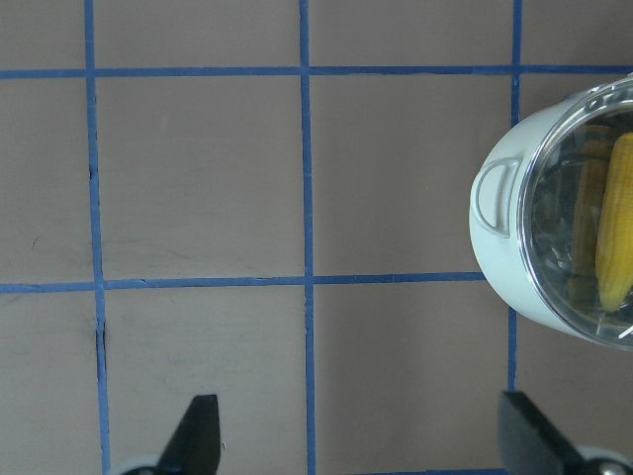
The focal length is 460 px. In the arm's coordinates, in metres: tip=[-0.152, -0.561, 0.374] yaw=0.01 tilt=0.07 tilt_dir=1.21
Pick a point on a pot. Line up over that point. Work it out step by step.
Pot: at (550, 220)
Spot straight below the gripper: (322, 275)
Gap right in the picture ≈ 0.250 m
Gap up in the picture ≈ 0.061 m
Picture right, in the arm's axes = (cos(yaw), sin(yaw)) = (cos(0.01), sin(0.01)) = (1.000, 0.010)
Picture up, in the arm's axes = (-sin(yaw), cos(yaw)) = (-0.010, 1.000)
Move = gap right · picture right + gap up · picture up = 0.250 · (1.000, 0.010) + 0.061 · (-0.010, 1.000) = (0.249, 0.064) m
Target = tip + move = (-0.152, -0.561) + (0.249, 0.064) = (0.097, -0.497) m
Length of the move = √(0.249² + 0.064²) = 0.257 m
Already lined up (within 0.02 m)? 0.257 ≥ 0.02, so no
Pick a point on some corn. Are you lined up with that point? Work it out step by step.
Corn: at (614, 247)
Spot straight below the gripper: (322, 275)
Gap right in the picture ≈ 0.290 m
Gap up in the picture ≈ 0.033 m
Picture right, in the arm's axes = (cos(yaw), sin(yaw)) = (cos(0.01), sin(0.01)) = (1.000, 0.010)
Picture up, in the arm's axes = (-sin(yaw), cos(yaw)) = (-0.010, 1.000)
Move = gap right · picture right + gap up · picture up = 0.290 · (1.000, 0.010) + 0.033 · (-0.010, 1.000) = (0.290, 0.036) m
Target = tip + move = (-0.152, -0.561) + (0.290, 0.036) = (0.138, -0.525) m
Length of the move = √(0.290² + 0.036²) = 0.292 m
Lined up (within 0.02 m)? 0.292 ≥ 0.02, so no
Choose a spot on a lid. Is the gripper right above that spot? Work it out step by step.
Lid: at (575, 223)
Spot straight below the gripper: (322, 275)
Gap right in the picture ≈ 0.278 m
Gap up in the picture ≈ 0.057 m
Picture right, in the arm's axes = (cos(yaw), sin(yaw)) = (cos(0.01), sin(0.01)) = (1.000, 0.010)
Picture up, in the arm's axes = (-sin(yaw), cos(yaw)) = (-0.010, 1.000)
Move = gap right · picture right + gap up · picture up = 0.278 · (1.000, 0.010) + 0.057 · (-0.010, 1.000) = (0.277, 0.060) m
Target = tip + move = (-0.152, -0.561) + (0.277, 0.060) = (0.125, -0.501) m
Length of the move = √(0.277² + 0.060²) = 0.283 m
Lined up (within 0.02 m)? 0.283 ≥ 0.02, so no
